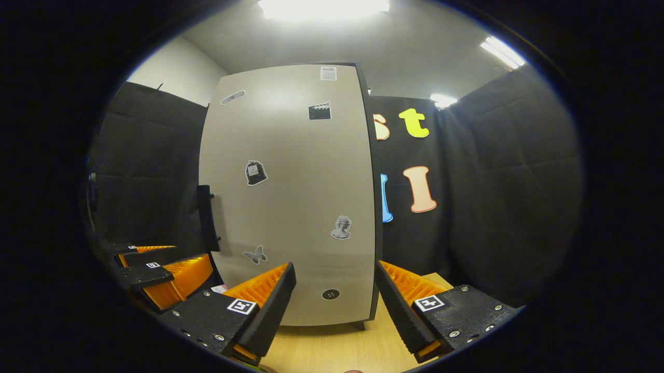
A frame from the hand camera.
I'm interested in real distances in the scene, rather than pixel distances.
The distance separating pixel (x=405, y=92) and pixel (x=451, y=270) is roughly 149.2 cm.
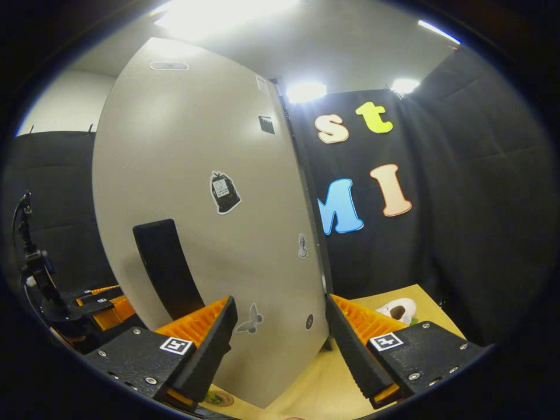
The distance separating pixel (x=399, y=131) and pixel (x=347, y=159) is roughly 40.9 cm.
